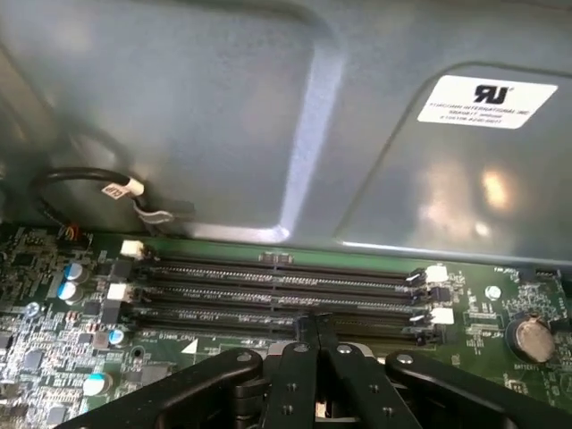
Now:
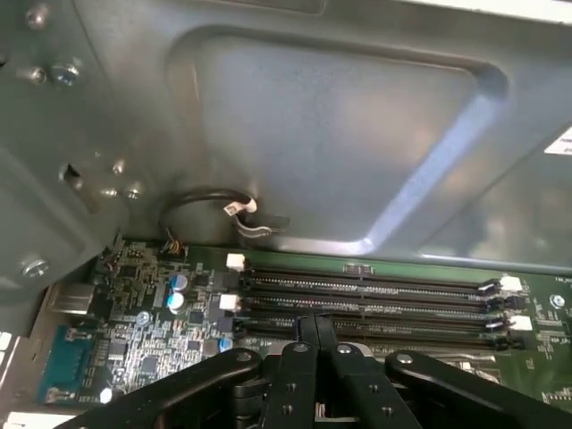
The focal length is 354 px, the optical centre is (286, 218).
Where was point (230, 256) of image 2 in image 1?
[125, 242]
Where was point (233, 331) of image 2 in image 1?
[121, 322]
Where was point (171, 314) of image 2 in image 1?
[65, 305]
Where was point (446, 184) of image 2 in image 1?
[330, 159]
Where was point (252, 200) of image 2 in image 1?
[133, 182]
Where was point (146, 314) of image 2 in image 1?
[36, 305]
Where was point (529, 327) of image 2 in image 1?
[451, 320]
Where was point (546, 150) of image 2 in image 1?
[419, 118]
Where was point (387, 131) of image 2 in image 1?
[239, 96]
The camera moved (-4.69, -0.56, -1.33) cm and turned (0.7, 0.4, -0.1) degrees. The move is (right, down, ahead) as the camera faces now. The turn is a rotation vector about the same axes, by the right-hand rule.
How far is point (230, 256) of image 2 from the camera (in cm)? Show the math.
In image 1: (125, 242)
Lens distortion: small
Without the rotation = (125, 242) rotated by (-0.7, -0.4, 0.1) degrees = (122, 246)
Parallax in x = 122 − 230 = -108 px
Pixels from centre = 122 − 286 = -164 px
Depth = (focal length × move right − pixels from centre × move ahead) / parallax = (354 × (-4.69) − (-164) × (-1.33)) / (-108) = (-1660.26 − 218.12) / (-108) = -1878.38 / (-108) = 17.4 cm
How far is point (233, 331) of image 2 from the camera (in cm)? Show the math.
In image 1: (121, 322)
Lens distortion: small
Without the rotation = (121, 322) rotated by (-0.7, -0.4, 0.1) degrees = (117, 327)
Parallax in x = 117 − 233 = -116 px
Pixels from centre = 117 − 286 = -169 px
Depth = (focal length × move right − pixels from centre × move ahead) / parallax = (354 × (-4.69) − (-169) × (-1.33)) / (-116) = (-1660.26 − 224.77) / (-116) = -1885.03 / (-116) = 16.3 cm
